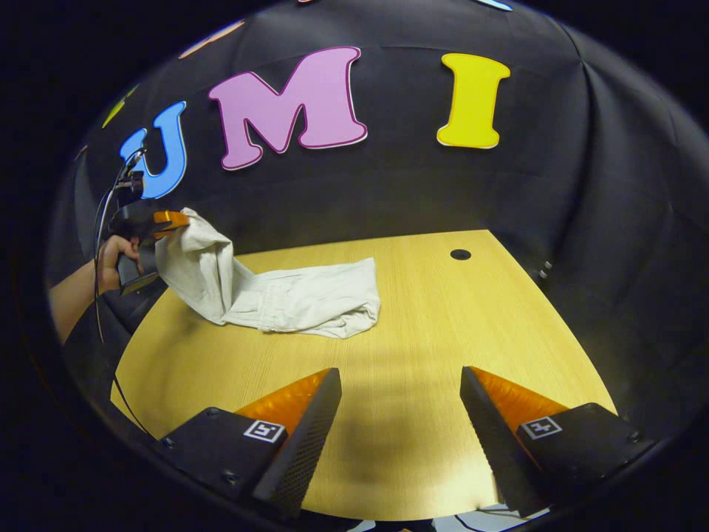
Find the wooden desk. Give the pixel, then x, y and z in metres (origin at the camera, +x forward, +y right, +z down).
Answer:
[411, 347], at (0.367, 0.092, 0.156)

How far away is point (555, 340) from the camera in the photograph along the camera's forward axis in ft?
0.935

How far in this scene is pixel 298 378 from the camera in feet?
1.161

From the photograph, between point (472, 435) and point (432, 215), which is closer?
point (472, 435)

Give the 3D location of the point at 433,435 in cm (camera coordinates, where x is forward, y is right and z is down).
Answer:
(22.6, 9.2, 25.8)

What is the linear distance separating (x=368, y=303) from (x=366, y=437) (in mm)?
261

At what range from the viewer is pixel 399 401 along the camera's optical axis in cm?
28.7

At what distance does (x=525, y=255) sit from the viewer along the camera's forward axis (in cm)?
60.6

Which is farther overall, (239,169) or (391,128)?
(239,169)

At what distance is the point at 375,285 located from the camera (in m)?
0.502

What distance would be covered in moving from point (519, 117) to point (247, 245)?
870mm

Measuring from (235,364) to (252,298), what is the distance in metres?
0.206

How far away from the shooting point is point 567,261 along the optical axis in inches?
18.70

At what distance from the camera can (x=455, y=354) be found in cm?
33.4

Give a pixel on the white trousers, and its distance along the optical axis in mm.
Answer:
(271,292), 525 mm

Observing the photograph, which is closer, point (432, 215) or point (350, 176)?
point (350, 176)

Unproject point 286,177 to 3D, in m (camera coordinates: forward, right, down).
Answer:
(0.533, -0.176, -0.243)

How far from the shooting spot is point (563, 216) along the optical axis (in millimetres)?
469

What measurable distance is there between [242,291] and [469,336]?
0.552 metres
